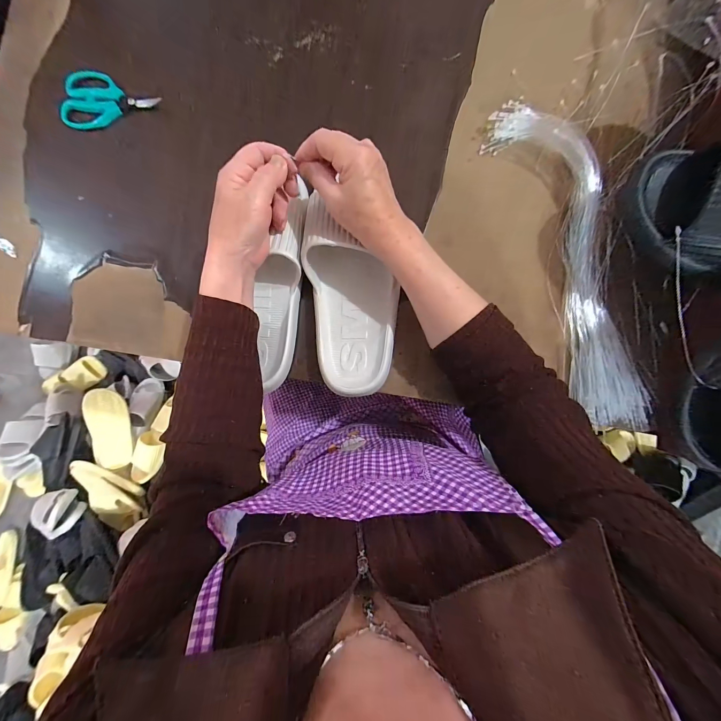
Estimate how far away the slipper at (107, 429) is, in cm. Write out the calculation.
Edge pixels: (100, 388), (117, 471)
Actual size across the line of sight ≈ 27.9 cm
Apparent size = √((117 − 100)² + (471 − 388)²) = 85 px
Focal length ≈ 300 px
Depth = focal length × actual size / apparent size = 300 × 27.9 / 85 = 98.5 cm
